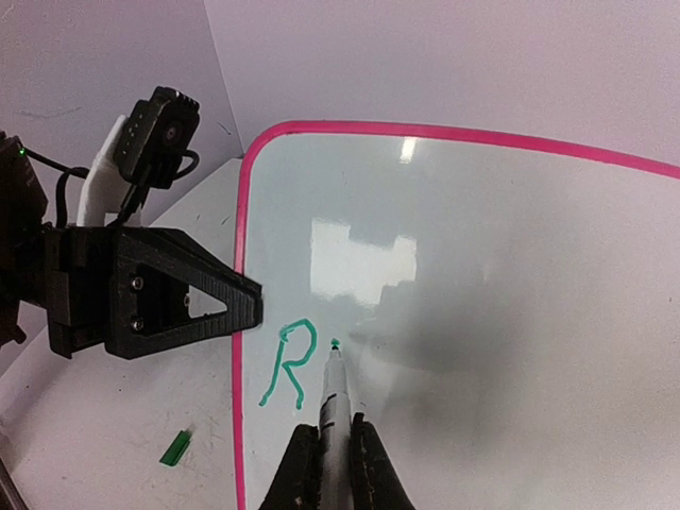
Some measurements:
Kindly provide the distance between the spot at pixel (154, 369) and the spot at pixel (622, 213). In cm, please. 46.4
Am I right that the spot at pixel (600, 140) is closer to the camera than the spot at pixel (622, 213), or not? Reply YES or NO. NO.
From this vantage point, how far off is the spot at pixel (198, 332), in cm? 16.8
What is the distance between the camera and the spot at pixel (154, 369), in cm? 39.9
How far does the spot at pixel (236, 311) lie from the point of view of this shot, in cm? 16.3
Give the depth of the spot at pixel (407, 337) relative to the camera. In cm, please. 14.3
